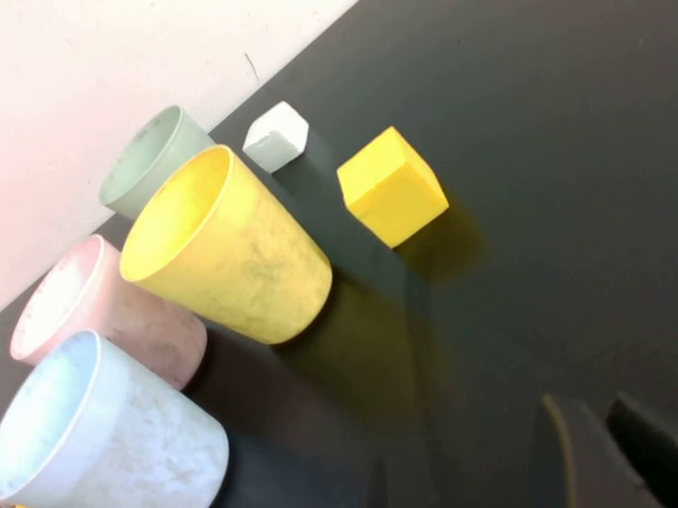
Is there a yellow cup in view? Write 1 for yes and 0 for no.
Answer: 1
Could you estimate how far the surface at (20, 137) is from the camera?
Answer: 61.9 centimeters
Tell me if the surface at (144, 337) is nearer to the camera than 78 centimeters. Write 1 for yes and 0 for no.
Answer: 1
